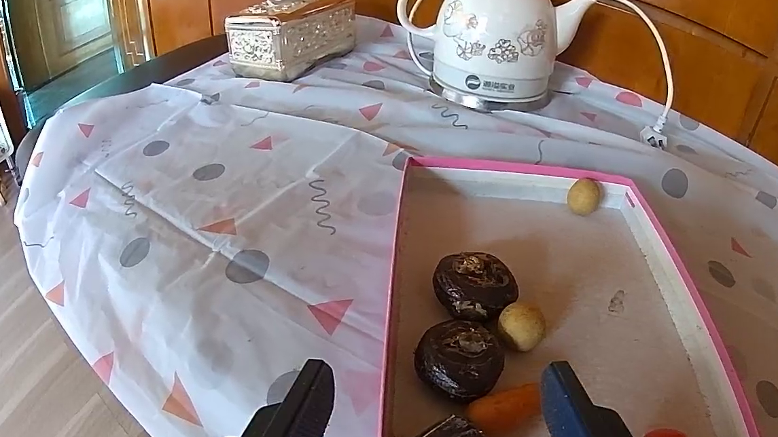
If a background remover erased everything farther away than the nearer of the white teapot and the small pale fruit at x=520, y=324, would the white teapot be erased?
yes
Reading the picture downward from its upper edge, which comes last, the orange carrot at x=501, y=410 or the white teapot?
the orange carrot
If a depth cutoff kept only the closer of the white teapot and the orange carrot, would the white teapot be kept?
no
For a narrow frame that holds only half the photo, left or right, which half should go in so the small pale fruit at x=520, y=324 is excluded?
left
